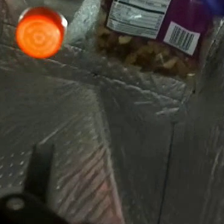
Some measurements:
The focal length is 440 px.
Q1. Looking at this photo, what's the depth of pixel (182, 70), in mm? Roughly is fine.
A1. 506

Q2. Looking at this photo, what's the depth of pixel (51, 34), in mm? Roughly is fine.
A2. 283

Q3. What is the depth value of pixel (79, 163), in mm? Roughly is fine.
A3. 305

Q4. Work out how far pixel (21, 21) is from the camera's viewpoint. Use mm. Roughly is fine.
A4. 279

